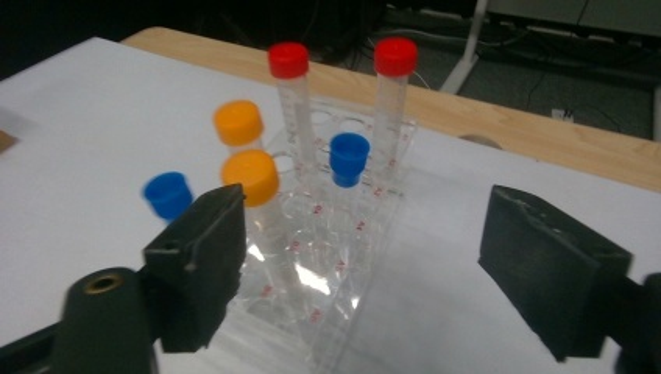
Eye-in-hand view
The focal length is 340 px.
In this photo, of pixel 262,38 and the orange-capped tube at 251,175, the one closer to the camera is the orange-capped tube at 251,175.
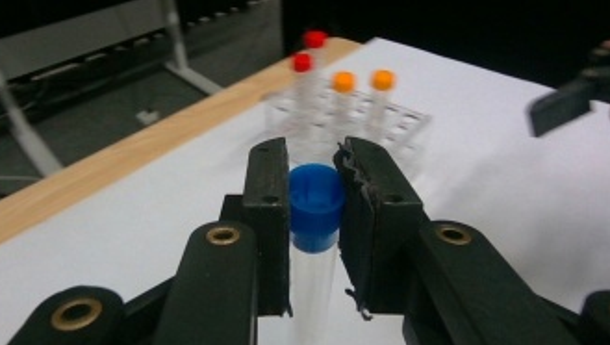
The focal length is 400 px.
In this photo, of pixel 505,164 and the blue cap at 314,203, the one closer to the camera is the blue cap at 314,203.
